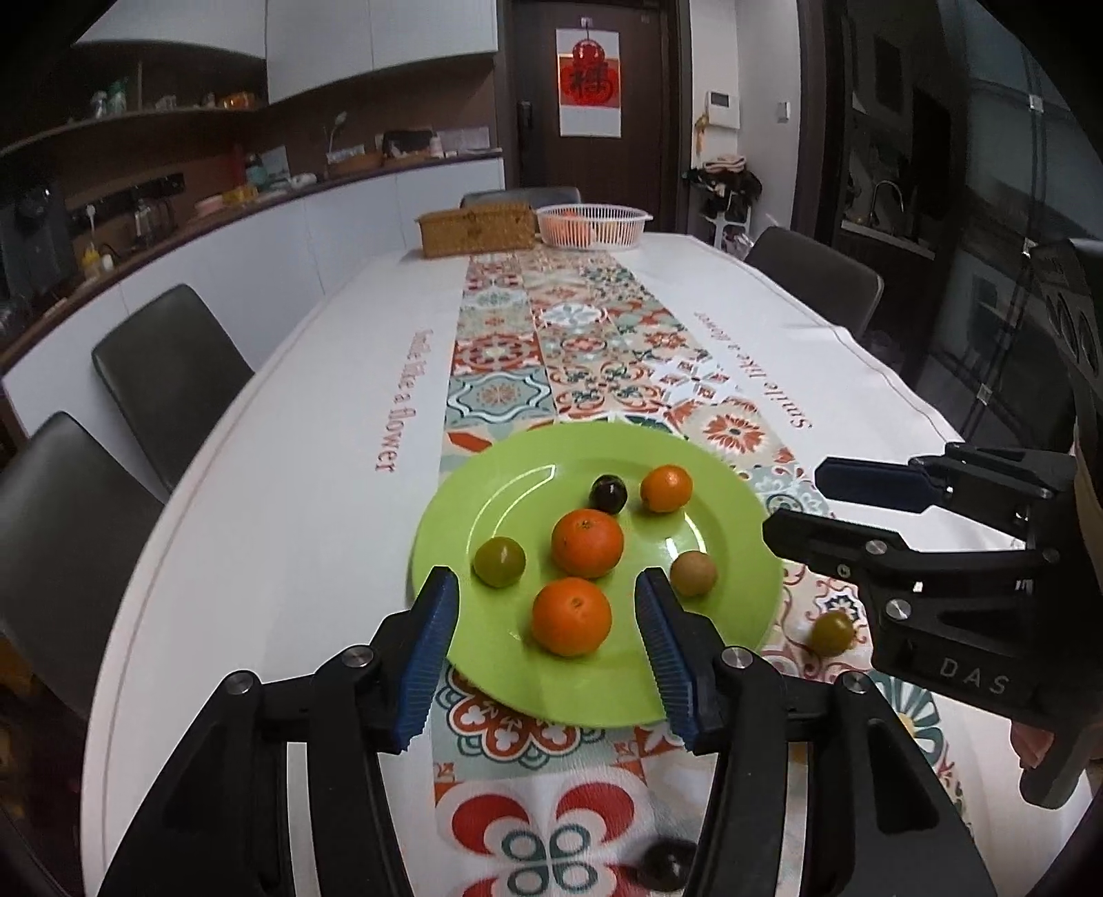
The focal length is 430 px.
how wide the green fruit located at (x=498, y=561) is?
(A) 2.8 centimetres
(B) 1.4 centimetres
A
From where the camera stands, is the white basket or the green plate closer?
(A) the green plate
(B) the white basket
A
What's farther from the viewpoint: the wicker box or the brownish fruit located at (x=693, y=573)?
(A) the wicker box
(B) the brownish fruit
A
